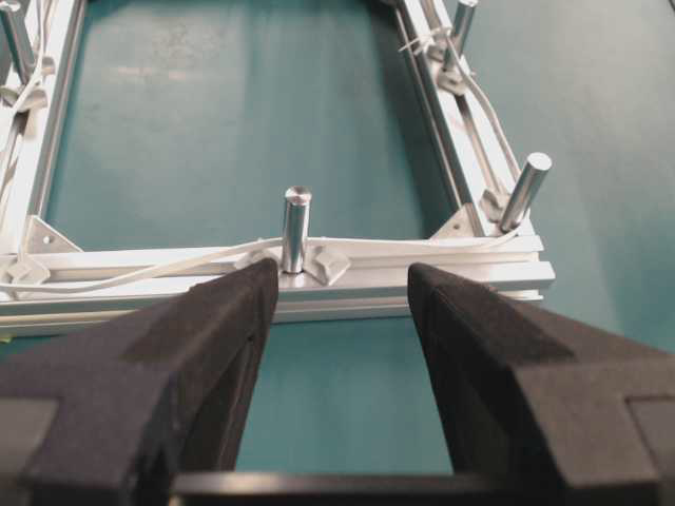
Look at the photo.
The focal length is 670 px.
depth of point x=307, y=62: 504 mm
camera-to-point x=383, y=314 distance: 361 mm
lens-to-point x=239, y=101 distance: 467 mm
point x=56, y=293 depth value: 324 mm
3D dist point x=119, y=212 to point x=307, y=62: 195 mm
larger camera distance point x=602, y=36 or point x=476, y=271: point x=602, y=36
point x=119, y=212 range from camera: 391 mm
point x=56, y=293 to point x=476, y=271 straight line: 215 mm
